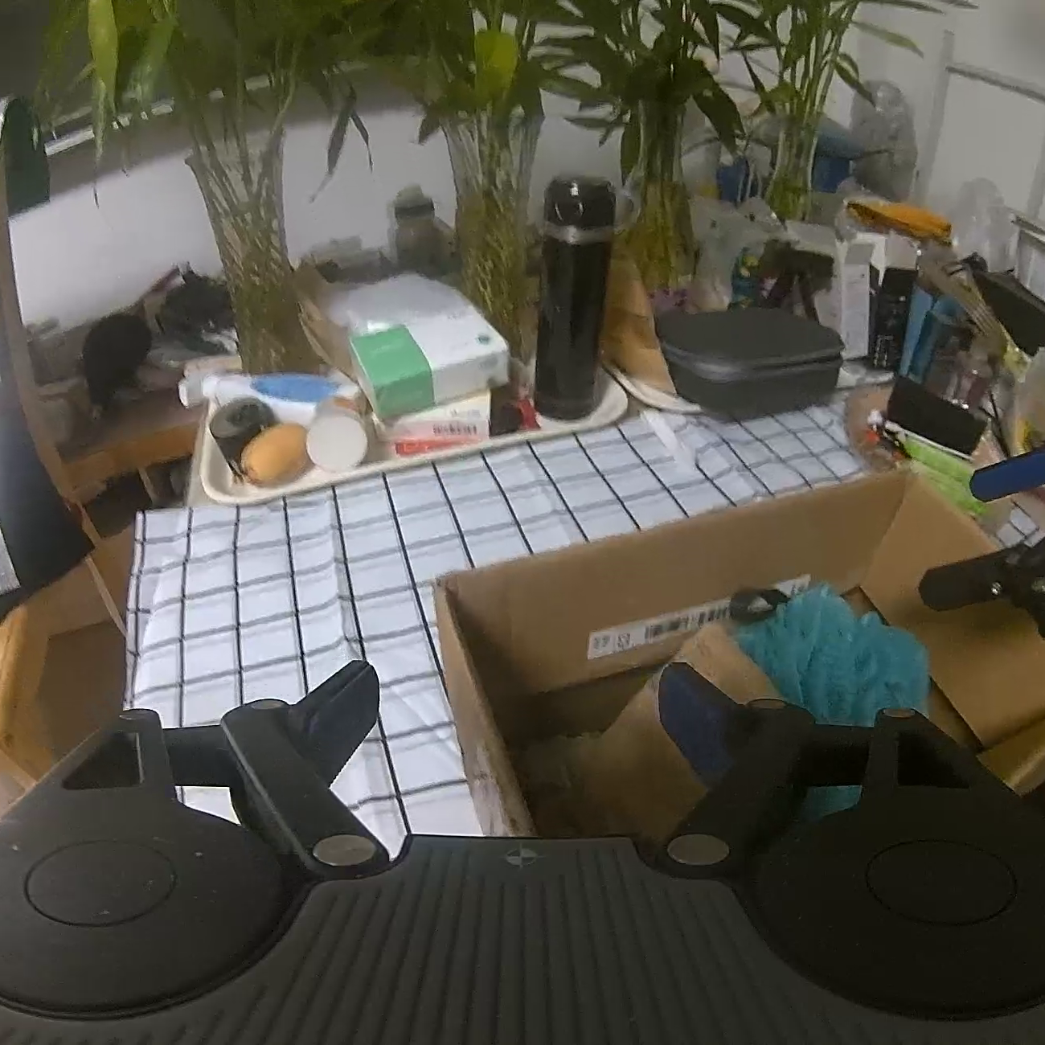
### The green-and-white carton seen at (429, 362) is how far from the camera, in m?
~0.519 m

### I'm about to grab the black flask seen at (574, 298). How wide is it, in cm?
~6.2 cm

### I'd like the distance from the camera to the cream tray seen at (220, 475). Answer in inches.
~20.3 in

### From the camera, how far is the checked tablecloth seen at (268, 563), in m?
~0.450 m

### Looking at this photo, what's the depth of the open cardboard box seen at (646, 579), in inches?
~9.9 in

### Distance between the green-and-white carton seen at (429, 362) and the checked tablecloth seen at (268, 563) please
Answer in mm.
~226 mm

